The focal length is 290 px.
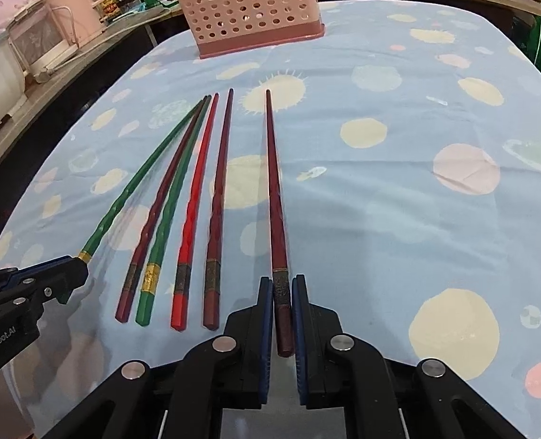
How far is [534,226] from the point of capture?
4.91 inches

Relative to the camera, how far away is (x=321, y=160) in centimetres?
19.8

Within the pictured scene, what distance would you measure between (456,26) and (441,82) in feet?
0.706

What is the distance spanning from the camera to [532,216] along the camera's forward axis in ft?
0.420

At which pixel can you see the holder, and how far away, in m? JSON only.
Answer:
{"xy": [247, 5], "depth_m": 0.308}

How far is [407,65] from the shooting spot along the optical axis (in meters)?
0.246

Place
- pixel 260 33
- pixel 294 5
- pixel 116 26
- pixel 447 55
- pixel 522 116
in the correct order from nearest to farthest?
pixel 522 116, pixel 447 55, pixel 294 5, pixel 260 33, pixel 116 26

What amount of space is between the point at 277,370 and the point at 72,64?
0.690 metres

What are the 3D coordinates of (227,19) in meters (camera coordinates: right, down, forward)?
(-0.061, -0.271, 0.329)

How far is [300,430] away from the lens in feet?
0.352

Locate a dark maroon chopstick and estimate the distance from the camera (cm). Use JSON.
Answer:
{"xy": [275, 180], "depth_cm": 19.4}

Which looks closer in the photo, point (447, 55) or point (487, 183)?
point (487, 183)

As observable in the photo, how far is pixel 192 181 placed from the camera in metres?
0.220

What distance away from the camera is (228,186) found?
0.676 feet

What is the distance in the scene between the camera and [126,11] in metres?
0.761

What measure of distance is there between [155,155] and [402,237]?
215mm

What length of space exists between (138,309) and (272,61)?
29.3cm

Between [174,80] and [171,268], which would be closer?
[171,268]

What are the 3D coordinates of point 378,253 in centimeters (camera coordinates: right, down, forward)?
(5.7, 1.8, 14.8)
